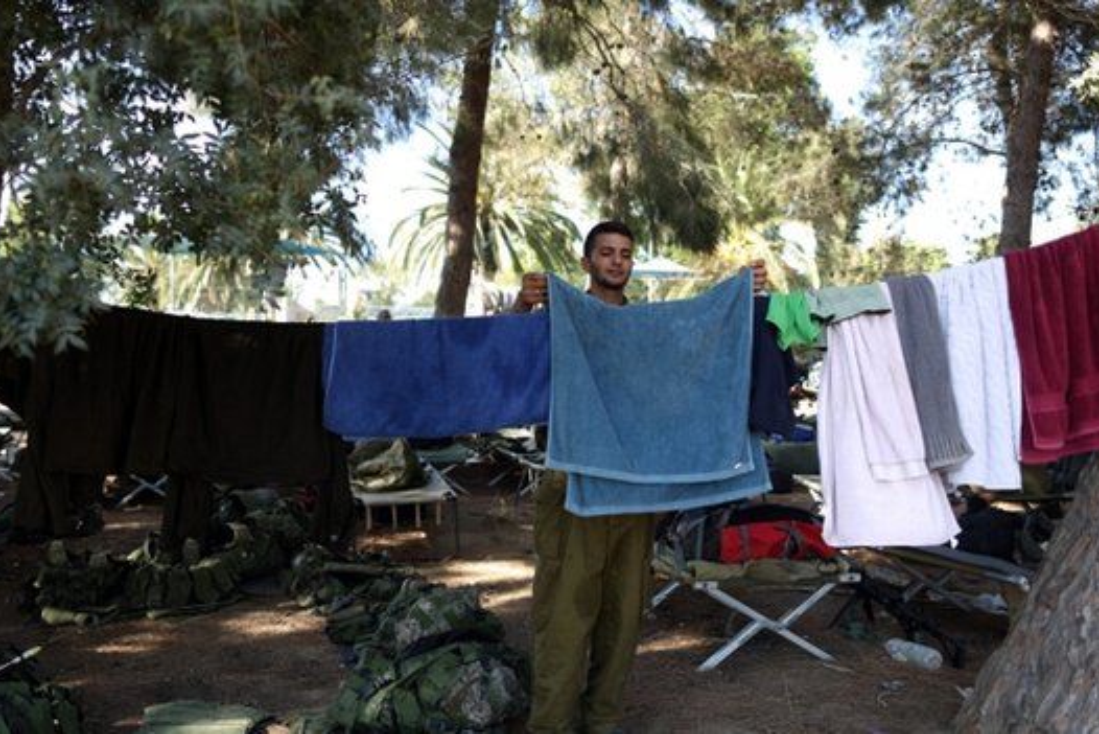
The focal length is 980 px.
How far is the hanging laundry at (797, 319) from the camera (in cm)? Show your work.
Edge pixels: (794, 291), (794, 347)
Real span ~ 20.2 cm
Span in the image = 347 - 291 = 56 px
Depth = focal length * real span / span in the image = 980 * 20.2 / 56 = 353.5 cm
